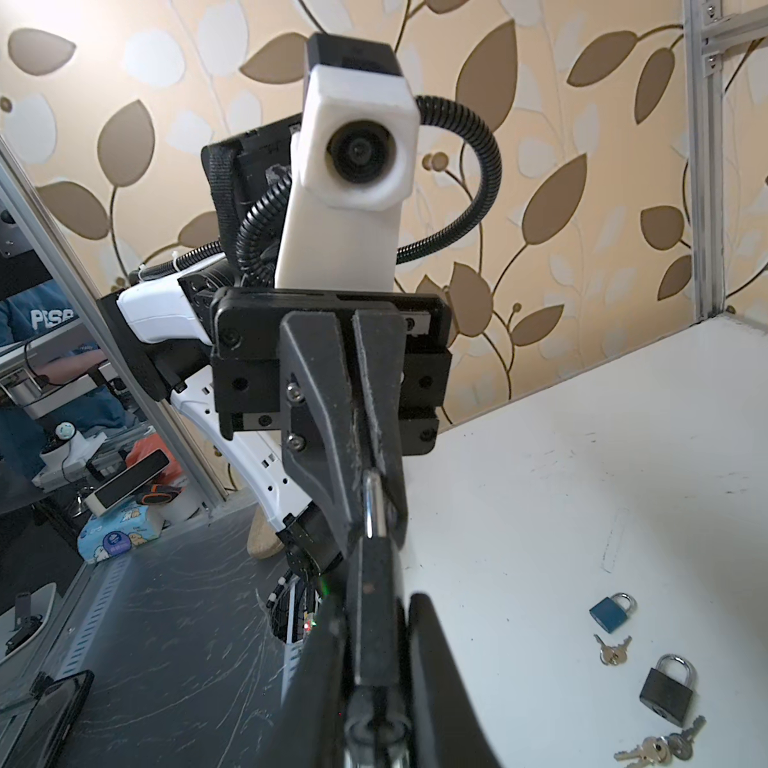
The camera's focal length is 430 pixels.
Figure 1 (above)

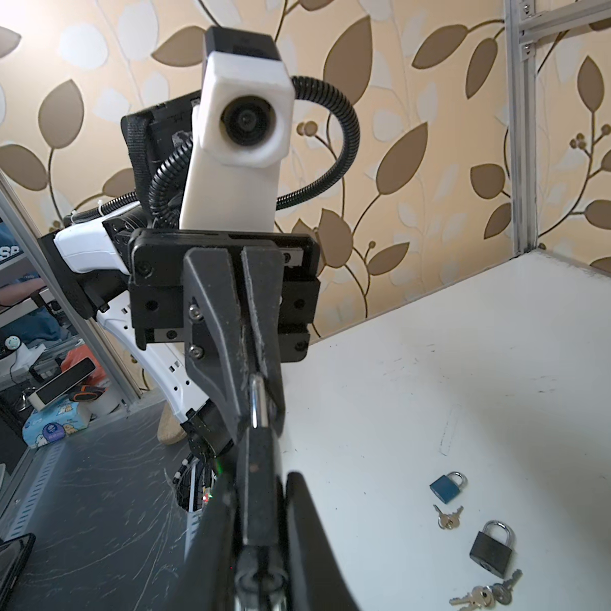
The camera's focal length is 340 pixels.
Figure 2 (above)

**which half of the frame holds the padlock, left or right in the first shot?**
right

